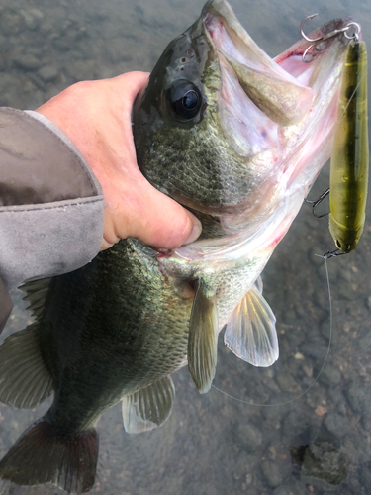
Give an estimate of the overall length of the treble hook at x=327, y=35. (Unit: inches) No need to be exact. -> around 1in
